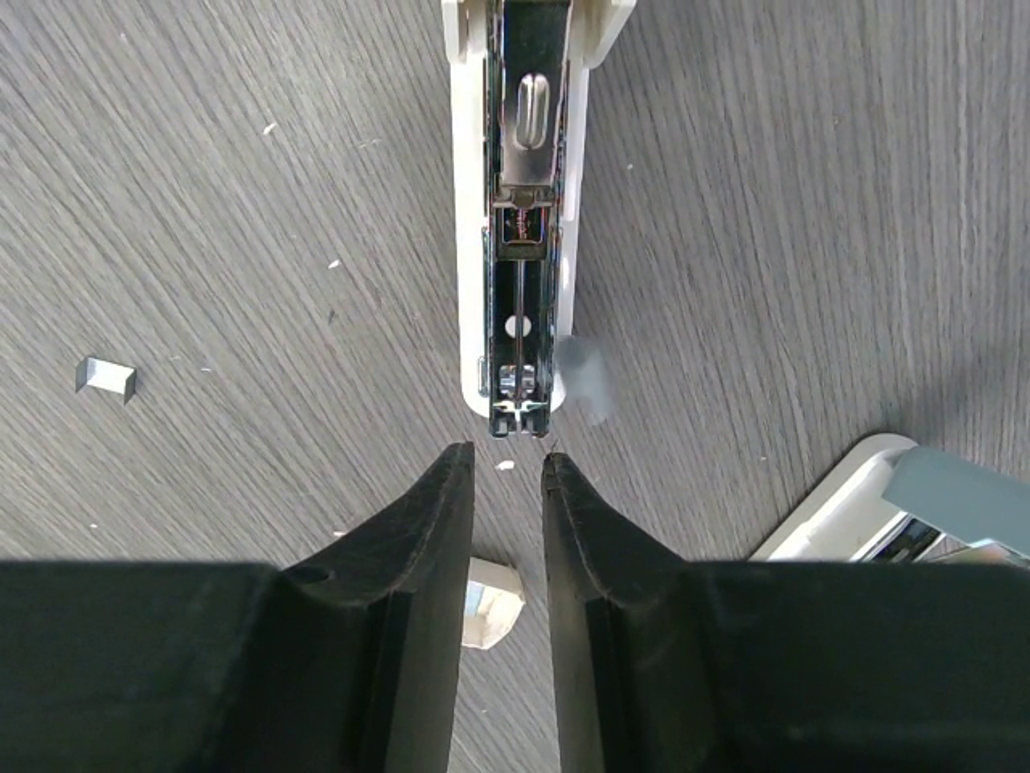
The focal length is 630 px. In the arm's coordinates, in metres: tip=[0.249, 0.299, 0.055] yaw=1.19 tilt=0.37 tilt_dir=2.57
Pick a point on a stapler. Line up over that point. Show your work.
Stapler: at (523, 57)
Spot straight below the gripper: (497, 382)
Error right in the picture ≈ 0.002 m
Error up in the picture ≈ 0.086 m
Picture right, in the arm's axes = (cos(yaw), sin(yaw)) = (cos(1.19), sin(1.19)) = (0.372, 0.928)
Picture up, in the arm's axes = (-sin(yaw), cos(yaw)) = (-0.928, 0.372)
Move = error right * picture right + error up * picture up = 0.002 * (0.372, 0.928) + 0.086 * (-0.928, 0.372) = (-0.079, 0.034) m
New position = tip + move = (0.249, 0.299) + (-0.079, 0.034) = (0.170, 0.333) m
Length of the move = sqrt((-0.079)^2 + 0.034^2) = 0.086 m
Lined up to begin with (within 0.02 m)? 0.086 >= 0.02, so no
